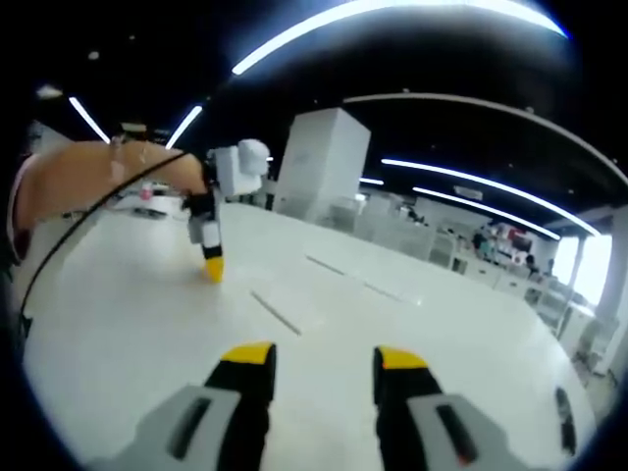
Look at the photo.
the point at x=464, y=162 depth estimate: 3242mm
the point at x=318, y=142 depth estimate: 2992mm
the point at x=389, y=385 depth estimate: 70mm
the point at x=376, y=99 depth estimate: 2431mm
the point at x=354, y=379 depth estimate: 160mm
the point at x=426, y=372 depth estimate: 73mm
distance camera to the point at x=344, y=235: 986mm
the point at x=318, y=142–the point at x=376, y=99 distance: 1171mm
